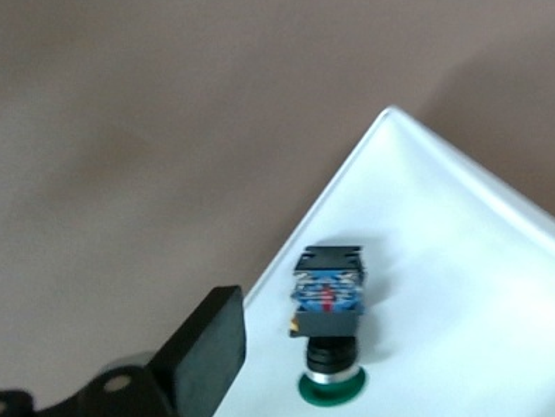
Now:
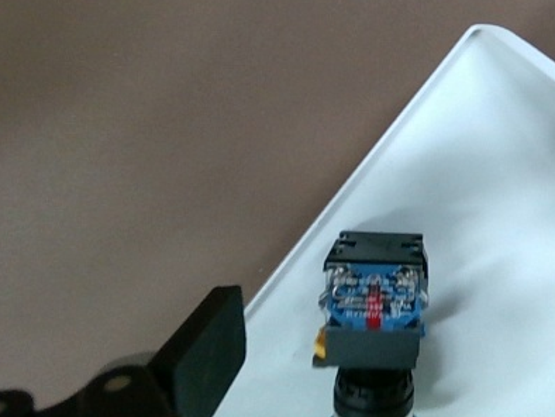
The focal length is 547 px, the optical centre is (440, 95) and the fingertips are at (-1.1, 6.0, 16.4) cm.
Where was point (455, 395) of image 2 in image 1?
[391, 352]
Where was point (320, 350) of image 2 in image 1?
[294, 326]
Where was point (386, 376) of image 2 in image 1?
[338, 341]
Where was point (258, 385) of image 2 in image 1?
[255, 351]
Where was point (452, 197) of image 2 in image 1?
[381, 220]
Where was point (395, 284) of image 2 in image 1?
[339, 282]
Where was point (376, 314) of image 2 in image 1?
[328, 302]
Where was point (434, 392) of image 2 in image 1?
[376, 350]
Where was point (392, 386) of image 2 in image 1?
[341, 347]
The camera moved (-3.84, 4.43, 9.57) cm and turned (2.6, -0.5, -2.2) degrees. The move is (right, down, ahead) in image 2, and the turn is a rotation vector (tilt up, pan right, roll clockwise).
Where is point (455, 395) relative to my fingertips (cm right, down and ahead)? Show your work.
In image 1: (391, 352)
Lens distortion: small
With the camera's turn undone = (391, 352) rotated by (-2.6, 0.5, 2.2) degrees = (384, 381)
Parallax in x = 384 - 455 = -71 px
Pixels from centre = 384 - 440 = -56 px
Depth = (focal length * move right - pixels from centre * move ahead) / parallax = (547 * (-3.84) - (-56) * 9.57) / (-71) = (-2100.48 - (-535.92)) / (-71) = -1564.56 / (-71) = 22.0 cm
Right of the camera = (x - centre x) * depth / focal length = (455 - 440) * 22.0 / 547 = 0.6 cm
Down from the camera = (y - centre y) * depth / focal length = (395 - 95) * 22.0 / 547 = 12.1 cm
From the fingertips = (right, down, depth) - fingertips = (0.6, 12.1, 22.0) - (-1.1, 6.0, 16.4) = (1.7, 6.1, 5.6) cm
Would closing now pinch that exact spot? no
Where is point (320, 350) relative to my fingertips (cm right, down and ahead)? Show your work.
In image 1: (294, 326)
Lens distortion: small
With the camera's turn undone = (294, 326) rotated by (-2.6, 0.5, 2.2) degrees = (287, 349)
Parallax in x = 287 - 320 = -33 px
Pixels from centre = 287 - 440 = -153 px
Depth = (focal length * move right - pixels from centre * move ahead) / parallax = (547 * (-3.84) - (-153) * 9.57) / (-33) = (-2100.48 - (-1464.21)) / (-33) = -636.27 / (-33) = 19.3 cm
Right of the camera = (x - centre x) * depth / focal length = (320 - 440) * 19.3 / 547 = -4.2 cm
Down from the camera = (y - centre y) * depth / focal length = (350 - 95) * 19.3 / 547 = 9.0 cm
From the fingertips = (right, down, depth) - fingertips = (-4.2, 9.0, 19.3) - (-1.1, 6.0, 16.4) = (-3.1, 3.0, 2.9) cm
Would closing now pinch that exact spot? no
